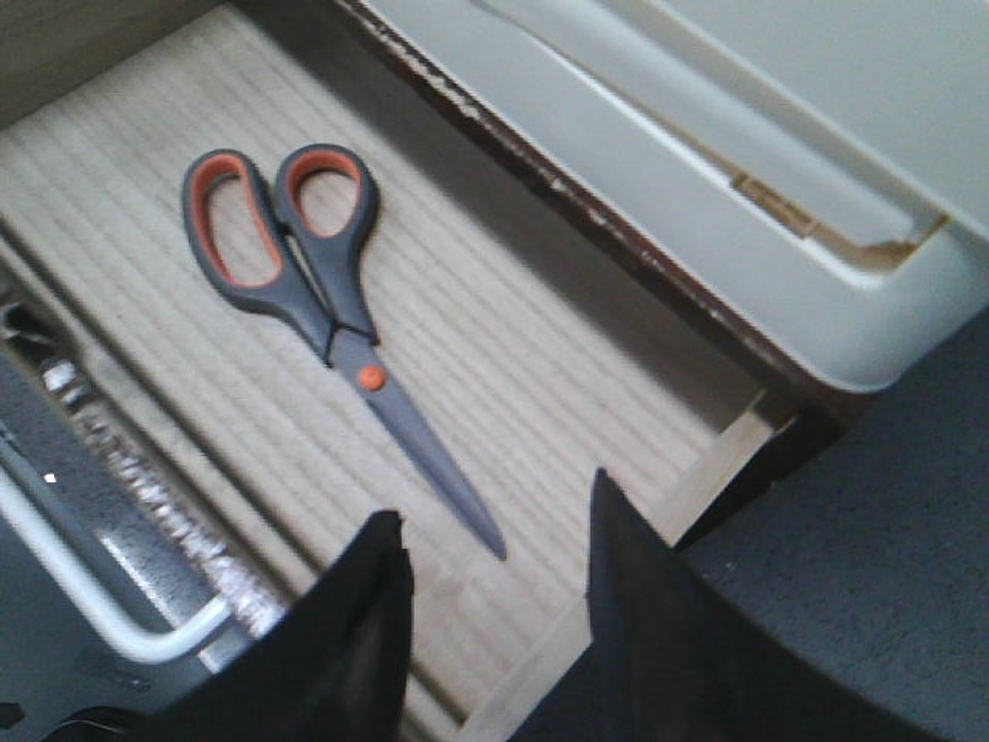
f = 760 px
How far to the left or right of where the gripper is pointing is the drawer at <550, 370>, in centimetres? Answer: Right by 2.0 cm.
Is the tool tip closer to the scissors or the white handle? Answer: The white handle.
Find the depth of the drawer at <550, 370>. Use centimetres. Answer: 29.8 cm.
